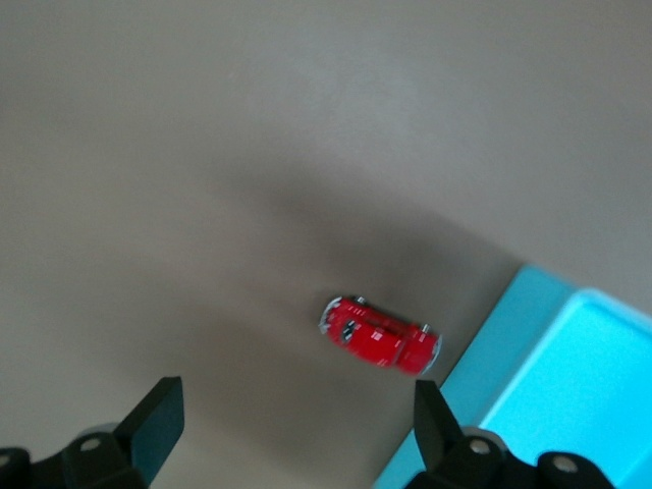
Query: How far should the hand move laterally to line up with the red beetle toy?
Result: right by 2.5 inches
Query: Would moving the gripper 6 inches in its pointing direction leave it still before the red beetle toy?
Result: yes
